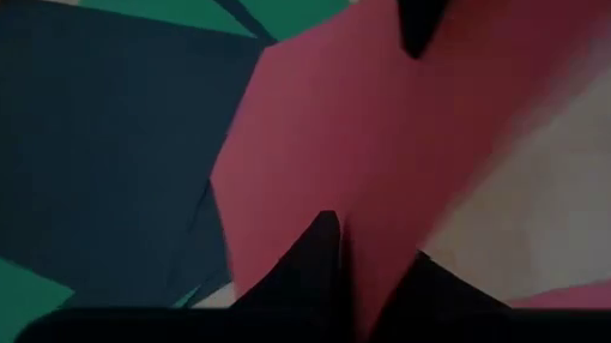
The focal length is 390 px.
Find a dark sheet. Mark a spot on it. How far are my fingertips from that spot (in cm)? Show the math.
Where the fingertips would meet: pixel (338, 226), depth ≈ 10.9 cm
Dark sheet: pixel (73, 132), depth ≈ 32.7 cm
Forward = object depth - fingertip depth = 32.7 - 10.9 = 21.8 cm
Right of the fingertips ≈ -20.3 cm
Down from the fingertips ≈ -4.2 cm
Total distance = sqrt(forward^2 + right^2 + down^2) = sqrt(21.8^2 + (-20.3)^2 + (-4.2)^2) = 30.1 cm
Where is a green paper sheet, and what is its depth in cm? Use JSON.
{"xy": [8, 296], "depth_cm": 28.9}
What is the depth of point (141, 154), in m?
0.307
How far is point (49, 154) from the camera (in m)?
0.324
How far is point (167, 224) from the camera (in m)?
0.284
